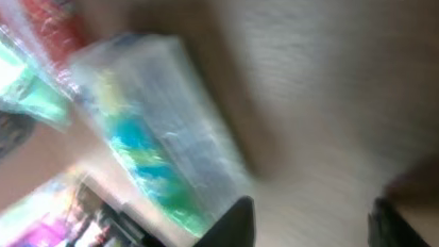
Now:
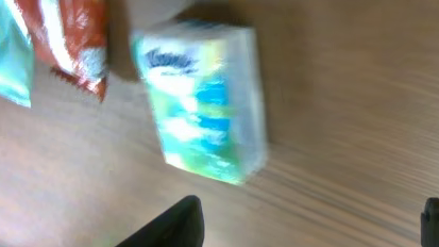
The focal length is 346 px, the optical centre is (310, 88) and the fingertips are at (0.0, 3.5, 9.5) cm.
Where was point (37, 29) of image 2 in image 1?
[37, 55]
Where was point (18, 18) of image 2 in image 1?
[25, 45]
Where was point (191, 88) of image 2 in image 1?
[110, 130]
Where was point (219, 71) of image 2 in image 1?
[123, 109]
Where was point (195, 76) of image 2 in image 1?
[105, 114]
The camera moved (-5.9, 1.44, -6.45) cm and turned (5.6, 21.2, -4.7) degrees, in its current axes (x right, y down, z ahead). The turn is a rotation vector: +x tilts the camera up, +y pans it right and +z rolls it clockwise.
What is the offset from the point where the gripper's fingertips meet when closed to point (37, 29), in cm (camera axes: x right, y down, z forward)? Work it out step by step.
Match in image 1: (37, 55)
Lens distortion: small
With the camera's turn undone = (37, 55) rotated by (-5.6, -21.2, 4.7) degrees = (-265, 40)
Parallax in x = -265 - 37 = -302 px
Pixels from centre = -265 - 310 = -575 px
Depth = (focal length × move right - pixels from centre × move ahead) / parallax = (346 × (-5.9) - (-575) × (-6.45)) / (-302) = (-2041.4 - 3708.75) / (-302) = -5750.15 / (-302) = 19.0 cm
Right of the camera ≈ -15.2 cm
Down from the camera ≈ -3.3 cm
From the fingertips = (right, down, depth) - fingertips = (-15.2, -3.3, 19.0) - (0.0, 3.5, 9.5) = (-15.2, -6.8, 9.5) cm
Would closing now pinch that exact spot? no
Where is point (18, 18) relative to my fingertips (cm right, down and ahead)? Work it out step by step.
Match in image 1: (25, 45)
Lens distortion: small
With the camera's turn undone = (25, 45) rotated by (-5.6, -21.2, 4.7) degrees = (-290, 22)
Parallax in x = -290 - 18 = -308 px
Pixels from centre = -290 - 310 = -600 px
Depth = (focal length × move right - pixels from centre × move ahead) / parallax = (346 × (-5.9) - (-600) × (-6.45)) / (-308) = (-2041.4 - 3870) / (-308) = -5911.4 / (-308) = 19.2 cm
Right of the camera ≈ -16.4 cm
Down from the camera ≈ -3.9 cm
From the fingertips = (right, down, depth) - fingertips = (-16.4, -3.9, 19.2) - (0.0, 3.5, 9.5) = (-16.4, -7.4, 9.7) cm
Would closing now pinch that exact spot? no
